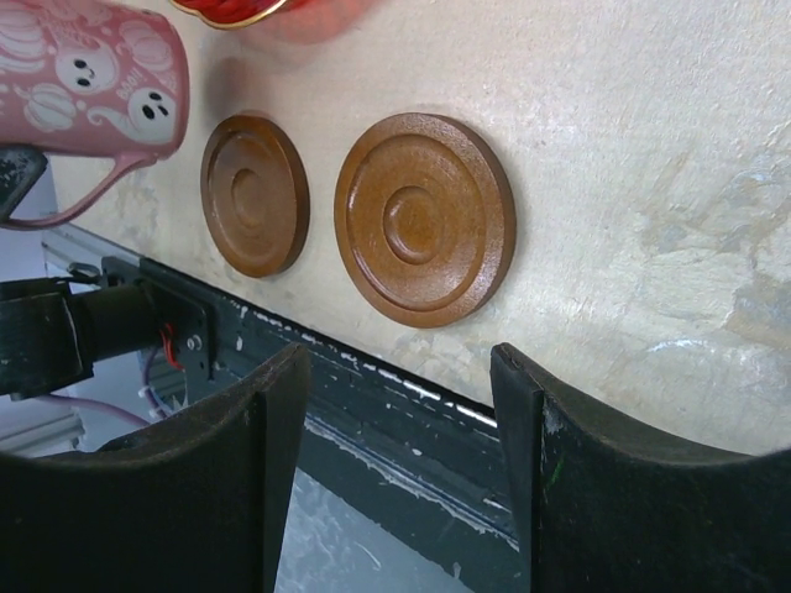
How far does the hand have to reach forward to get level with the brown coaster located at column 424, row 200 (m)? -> 0.114 m
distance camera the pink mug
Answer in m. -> 0.252 m
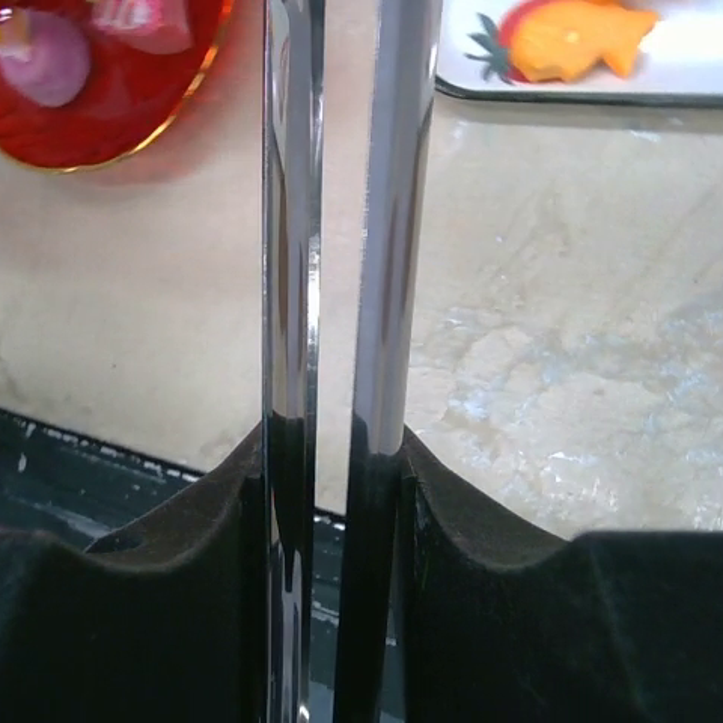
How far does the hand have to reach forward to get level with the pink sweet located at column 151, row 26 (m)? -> 0.270 m
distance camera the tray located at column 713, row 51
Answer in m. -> 0.262 m
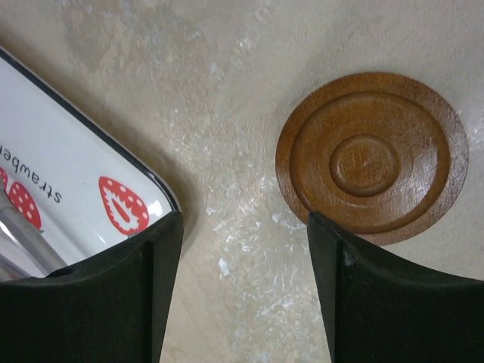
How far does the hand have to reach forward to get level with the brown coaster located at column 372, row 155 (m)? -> 0.046 m
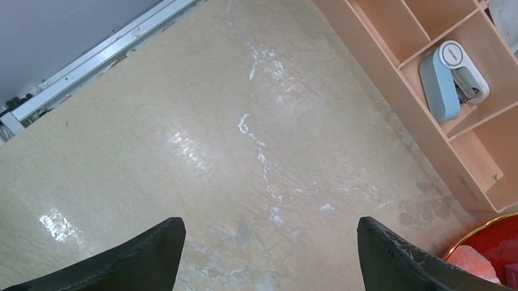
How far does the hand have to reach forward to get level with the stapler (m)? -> 0.183 m
